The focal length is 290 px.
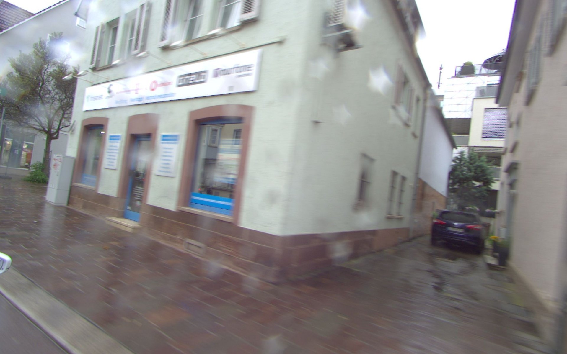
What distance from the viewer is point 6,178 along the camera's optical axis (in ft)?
47.7

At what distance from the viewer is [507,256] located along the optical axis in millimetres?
8081

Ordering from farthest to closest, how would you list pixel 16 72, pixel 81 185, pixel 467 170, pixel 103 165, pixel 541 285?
1. pixel 467 170
2. pixel 16 72
3. pixel 81 185
4. pixel 103 165
5. pixel 541 285

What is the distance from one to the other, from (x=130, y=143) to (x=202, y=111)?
2762 millimetres

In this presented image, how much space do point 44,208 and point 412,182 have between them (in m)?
12.3

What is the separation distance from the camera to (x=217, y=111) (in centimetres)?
551

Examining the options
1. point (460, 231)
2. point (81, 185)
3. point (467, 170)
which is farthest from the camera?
point (467, 170)

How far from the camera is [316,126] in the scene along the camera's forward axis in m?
5.00

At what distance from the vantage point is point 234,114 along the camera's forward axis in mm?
5240

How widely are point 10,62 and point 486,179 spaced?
2797 centimetres

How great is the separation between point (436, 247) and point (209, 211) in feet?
30.6

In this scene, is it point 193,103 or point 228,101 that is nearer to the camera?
point 228,101

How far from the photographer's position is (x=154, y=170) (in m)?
6.52

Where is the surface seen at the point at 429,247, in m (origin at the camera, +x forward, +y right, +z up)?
(11.11, 5.51, -2.28)

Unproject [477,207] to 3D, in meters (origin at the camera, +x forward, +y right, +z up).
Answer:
(19.40, 12.81, -1.47)

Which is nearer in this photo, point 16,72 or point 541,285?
point 541,285

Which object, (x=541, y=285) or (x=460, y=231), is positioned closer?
(x=541, y=285)

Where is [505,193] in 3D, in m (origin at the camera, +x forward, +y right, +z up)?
(11.48, 8.68, -0.33)

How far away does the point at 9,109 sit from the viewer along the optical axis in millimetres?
13834

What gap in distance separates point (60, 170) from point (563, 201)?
11.6m

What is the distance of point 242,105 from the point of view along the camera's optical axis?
5.16 metres

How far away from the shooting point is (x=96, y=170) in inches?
376

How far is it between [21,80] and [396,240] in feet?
59.0
